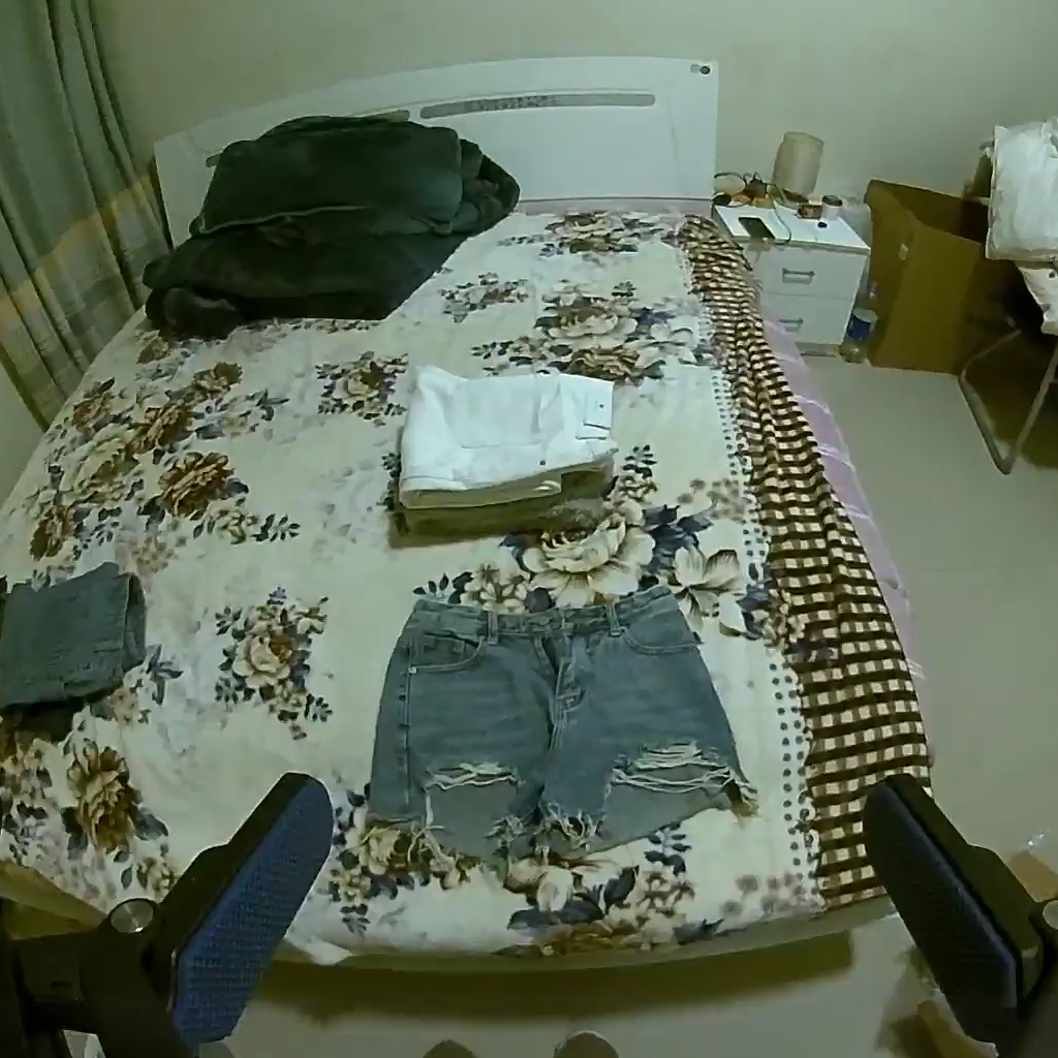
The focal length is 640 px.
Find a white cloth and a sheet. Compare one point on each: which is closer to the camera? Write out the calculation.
White cloth: at (478, 441), depth ≈ 86.5 cm
Sheet: at (231, 469), depth ≈ 99.8 cm
Depths: 86.5 < 99.8
Closer to the camera: white cloth
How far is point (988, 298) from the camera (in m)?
1.69
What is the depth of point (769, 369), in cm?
114.6
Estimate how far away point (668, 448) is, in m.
1.01
